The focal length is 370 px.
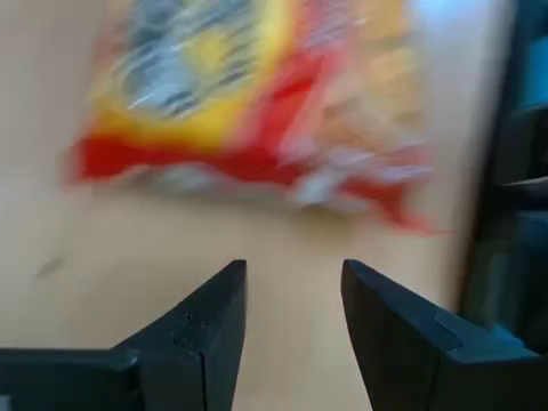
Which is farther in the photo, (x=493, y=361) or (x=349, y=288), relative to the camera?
(x=349, y=288)

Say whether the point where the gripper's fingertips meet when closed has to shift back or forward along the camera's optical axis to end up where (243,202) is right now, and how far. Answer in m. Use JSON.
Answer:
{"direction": "forward", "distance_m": 0.023}

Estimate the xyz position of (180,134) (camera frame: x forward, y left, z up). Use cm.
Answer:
(11.1, 2.8, 2.2)

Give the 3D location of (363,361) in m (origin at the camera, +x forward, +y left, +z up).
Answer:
(0.089, -0.022, -0.038)

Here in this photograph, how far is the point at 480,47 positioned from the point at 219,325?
22.1 centimetres

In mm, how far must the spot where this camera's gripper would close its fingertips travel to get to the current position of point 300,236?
31

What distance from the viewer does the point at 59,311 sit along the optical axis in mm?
103

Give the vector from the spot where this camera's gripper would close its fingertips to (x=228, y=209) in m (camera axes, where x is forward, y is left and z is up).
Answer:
(0.020, 0.022, 0.019)

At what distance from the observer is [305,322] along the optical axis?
0.438ft

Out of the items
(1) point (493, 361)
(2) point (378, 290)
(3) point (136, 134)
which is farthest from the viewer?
(3) point (136, 134)

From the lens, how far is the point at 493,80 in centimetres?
21.1

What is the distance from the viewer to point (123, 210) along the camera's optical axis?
115 mm

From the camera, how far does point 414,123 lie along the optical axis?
0.579ft

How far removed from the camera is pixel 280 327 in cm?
12.9

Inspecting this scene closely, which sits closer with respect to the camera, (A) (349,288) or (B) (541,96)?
(A) (349,288)

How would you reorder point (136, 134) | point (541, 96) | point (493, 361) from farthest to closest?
1. point (541, 96)
2. point (136, 134)
3. point (493, 361)

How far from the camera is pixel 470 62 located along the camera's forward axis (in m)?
0.20

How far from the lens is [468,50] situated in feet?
0.68

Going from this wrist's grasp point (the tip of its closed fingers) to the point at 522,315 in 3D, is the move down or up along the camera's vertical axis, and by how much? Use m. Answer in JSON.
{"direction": "down", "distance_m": 0.027}

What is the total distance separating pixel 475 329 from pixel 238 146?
0.08 m

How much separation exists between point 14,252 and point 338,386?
115 millimetres

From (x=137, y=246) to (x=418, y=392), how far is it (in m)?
0.09

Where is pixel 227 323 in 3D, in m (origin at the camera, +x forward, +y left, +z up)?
(0.074, 0.009, -0.024)

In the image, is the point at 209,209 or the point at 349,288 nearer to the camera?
the point at 349,288

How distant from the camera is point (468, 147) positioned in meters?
0.19

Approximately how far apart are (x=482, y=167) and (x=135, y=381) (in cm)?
19.9
